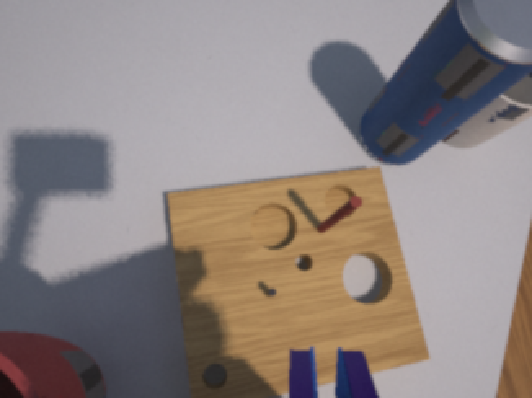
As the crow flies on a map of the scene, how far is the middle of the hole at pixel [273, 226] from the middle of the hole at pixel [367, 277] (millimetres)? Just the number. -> 69
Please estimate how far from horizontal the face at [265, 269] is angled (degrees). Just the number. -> 0
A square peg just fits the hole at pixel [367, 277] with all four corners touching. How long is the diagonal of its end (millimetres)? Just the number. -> 33
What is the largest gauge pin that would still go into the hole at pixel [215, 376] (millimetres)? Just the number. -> 14
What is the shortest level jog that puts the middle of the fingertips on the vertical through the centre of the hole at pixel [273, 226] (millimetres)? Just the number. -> 68
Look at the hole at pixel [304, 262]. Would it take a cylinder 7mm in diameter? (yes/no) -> Yes.
